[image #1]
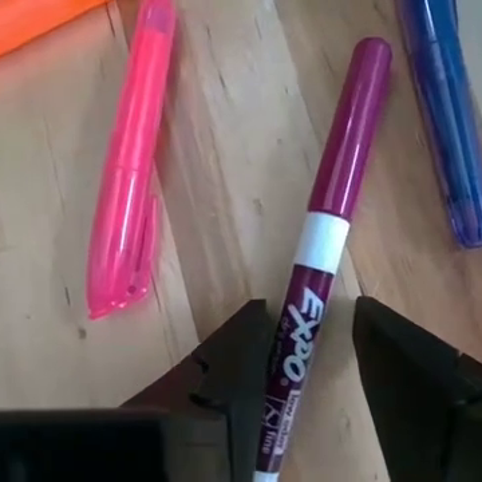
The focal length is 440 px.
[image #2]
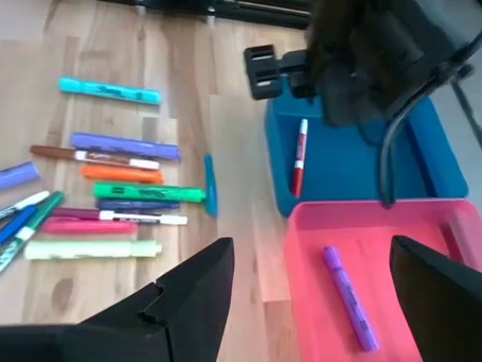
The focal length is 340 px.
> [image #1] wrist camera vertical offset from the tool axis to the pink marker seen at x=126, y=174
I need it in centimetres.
3.5 centimetres up
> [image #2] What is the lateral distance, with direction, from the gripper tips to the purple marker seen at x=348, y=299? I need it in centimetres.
6.1 centimetres right
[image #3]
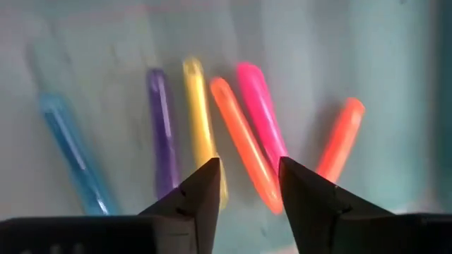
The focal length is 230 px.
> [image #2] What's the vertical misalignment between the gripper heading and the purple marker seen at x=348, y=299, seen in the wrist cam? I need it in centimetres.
19.8 centimetres down
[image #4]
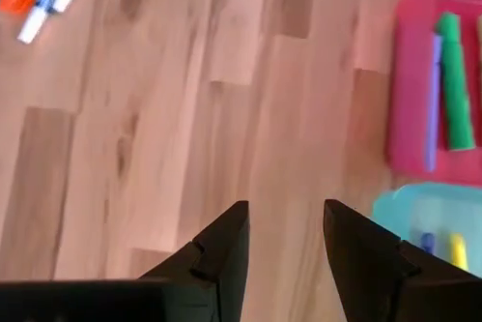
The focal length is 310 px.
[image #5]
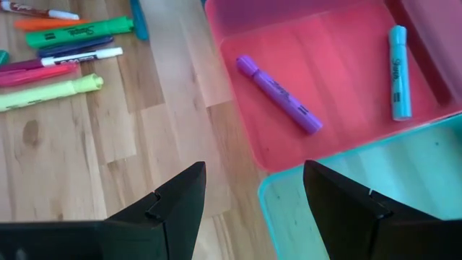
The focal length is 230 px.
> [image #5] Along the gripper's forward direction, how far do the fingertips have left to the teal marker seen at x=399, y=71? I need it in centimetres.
around 18.4 centimetres
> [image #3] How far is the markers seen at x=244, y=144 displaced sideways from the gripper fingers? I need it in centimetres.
0.3 centimetres left
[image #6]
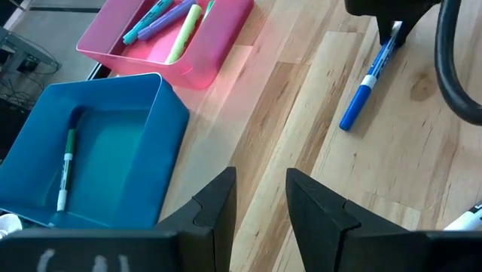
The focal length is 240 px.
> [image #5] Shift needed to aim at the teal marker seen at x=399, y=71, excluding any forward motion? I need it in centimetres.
18.2 centimetres right / 2.4 centimetres up
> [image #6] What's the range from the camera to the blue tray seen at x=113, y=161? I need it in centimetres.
around 34.5 centimetres
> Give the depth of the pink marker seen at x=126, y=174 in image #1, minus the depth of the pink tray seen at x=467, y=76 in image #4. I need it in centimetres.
-18.2 centimetres
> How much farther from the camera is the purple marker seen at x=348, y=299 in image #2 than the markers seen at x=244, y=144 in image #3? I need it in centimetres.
26.2 centimetres
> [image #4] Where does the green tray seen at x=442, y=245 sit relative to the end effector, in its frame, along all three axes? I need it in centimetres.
14.8 centimetres right / 11.1 centimetres down / 13.1 centimetres forward
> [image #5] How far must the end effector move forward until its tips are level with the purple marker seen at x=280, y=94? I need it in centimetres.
around 16.5 centimetres
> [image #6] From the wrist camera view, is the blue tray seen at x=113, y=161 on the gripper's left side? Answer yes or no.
yes
